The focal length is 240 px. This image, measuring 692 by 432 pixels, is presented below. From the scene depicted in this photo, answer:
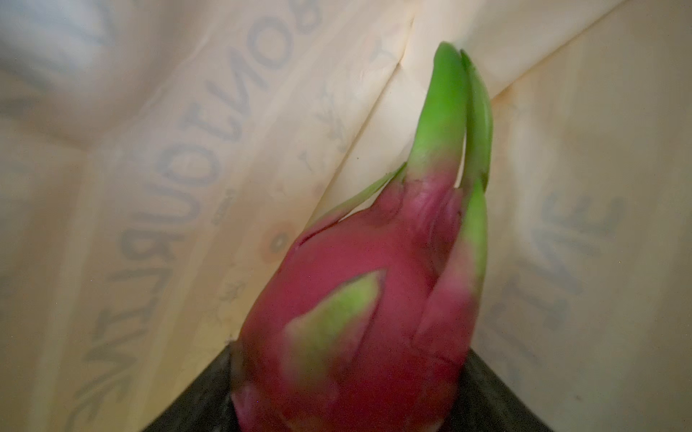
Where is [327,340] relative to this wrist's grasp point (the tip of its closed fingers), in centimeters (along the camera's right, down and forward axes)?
(-0.4, -1.8, -2.9)

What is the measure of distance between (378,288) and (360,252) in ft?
0.043

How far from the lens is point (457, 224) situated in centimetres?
8.5

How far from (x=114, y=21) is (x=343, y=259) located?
0.086 m

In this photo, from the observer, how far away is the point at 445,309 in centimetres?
7.0

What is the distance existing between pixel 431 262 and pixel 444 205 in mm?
21

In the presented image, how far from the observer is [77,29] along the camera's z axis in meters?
0.060

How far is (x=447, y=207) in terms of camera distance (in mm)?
87

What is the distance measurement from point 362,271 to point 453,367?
3.6 centimetres

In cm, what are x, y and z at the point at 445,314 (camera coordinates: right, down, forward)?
(2.9, 2.7, 7.0)

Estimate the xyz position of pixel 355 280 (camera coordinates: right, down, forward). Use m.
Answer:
(0.003, 0.018, 0.071)

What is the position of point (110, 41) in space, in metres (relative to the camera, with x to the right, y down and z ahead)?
(-0.063, -0.043, 0.064)

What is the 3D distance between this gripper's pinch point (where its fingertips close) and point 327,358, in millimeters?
33

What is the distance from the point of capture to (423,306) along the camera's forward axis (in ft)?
0.231

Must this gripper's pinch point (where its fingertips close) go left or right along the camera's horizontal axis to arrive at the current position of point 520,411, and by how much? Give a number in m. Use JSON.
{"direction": "right", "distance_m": 0.043}

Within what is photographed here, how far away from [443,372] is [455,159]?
0.066 metres

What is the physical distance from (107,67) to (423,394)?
12.1 cm

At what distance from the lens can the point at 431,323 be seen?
0.069 metres

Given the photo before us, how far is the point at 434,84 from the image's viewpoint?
3.89 inches

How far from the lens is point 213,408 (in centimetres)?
6.3

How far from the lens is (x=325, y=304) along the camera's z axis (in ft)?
0.228
